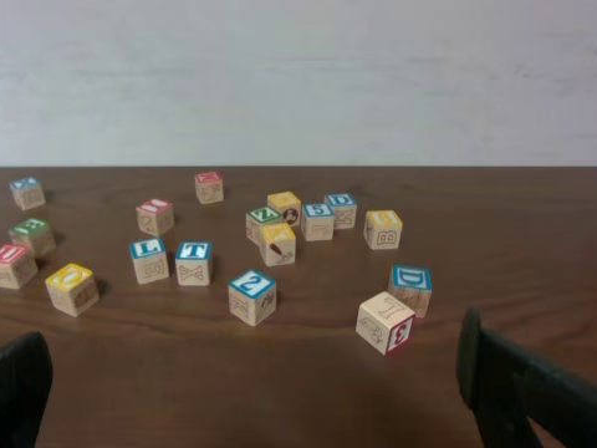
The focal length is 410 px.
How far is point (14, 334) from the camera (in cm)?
33.6
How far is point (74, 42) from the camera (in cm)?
53.8
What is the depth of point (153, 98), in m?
0.572
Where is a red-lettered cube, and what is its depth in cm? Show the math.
Position in the image: (10, 263)
Edge pixels: (1, 247), (21, 287)
Size in the image = sqrt((21 - 1)**2 + (287 - 247)**2) = 45 px
Physical size ~ 4.4 cm
Depth = focal length * physical size / size in the image = 410 * 4.4 / 45 = 40.1 cm
